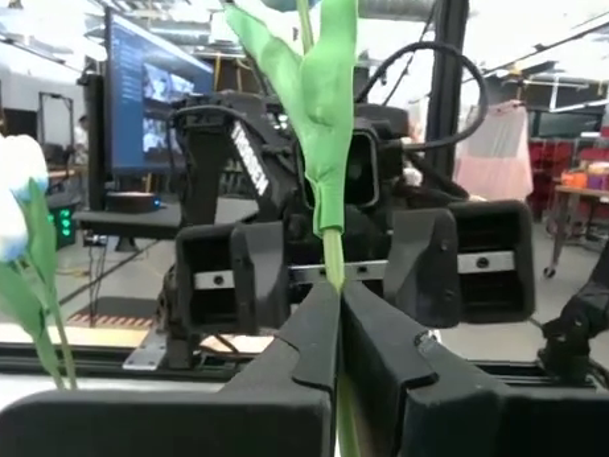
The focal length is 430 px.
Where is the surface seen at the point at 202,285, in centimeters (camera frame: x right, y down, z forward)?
(-5.5, 3.1, 23.2)

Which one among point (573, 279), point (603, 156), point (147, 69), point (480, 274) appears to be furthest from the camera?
point (603, 156)

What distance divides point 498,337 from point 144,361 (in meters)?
2.960

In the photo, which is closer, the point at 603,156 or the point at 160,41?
the point at 160,41

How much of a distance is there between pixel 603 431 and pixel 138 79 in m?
1.357

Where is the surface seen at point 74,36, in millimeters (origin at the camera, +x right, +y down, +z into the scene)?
(-2676, -2237, 4947)

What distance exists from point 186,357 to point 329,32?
608mm

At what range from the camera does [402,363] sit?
6.5cm

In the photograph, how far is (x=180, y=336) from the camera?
0.635 metres

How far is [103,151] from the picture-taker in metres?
1.202

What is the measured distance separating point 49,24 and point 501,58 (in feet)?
17.119

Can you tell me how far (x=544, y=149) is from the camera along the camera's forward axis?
542.7 centimetres

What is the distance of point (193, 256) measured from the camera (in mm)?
234

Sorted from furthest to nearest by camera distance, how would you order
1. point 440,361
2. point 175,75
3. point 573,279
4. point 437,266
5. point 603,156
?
1. point 603,156
2. point 573,279
3. point 175,75
4. point 437,266
5. point 440,361

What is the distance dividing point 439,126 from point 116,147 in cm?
90.0

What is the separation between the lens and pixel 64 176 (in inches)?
192.04

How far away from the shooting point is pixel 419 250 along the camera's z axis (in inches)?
7.29

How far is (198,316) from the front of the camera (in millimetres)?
239

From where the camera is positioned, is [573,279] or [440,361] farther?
[573,279]

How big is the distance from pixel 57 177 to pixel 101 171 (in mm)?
4233

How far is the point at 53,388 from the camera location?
604 mm

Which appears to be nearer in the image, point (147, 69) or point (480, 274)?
point (480, 274)

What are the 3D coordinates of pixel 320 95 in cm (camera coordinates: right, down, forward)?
(0.4, -3.6, 11.8)
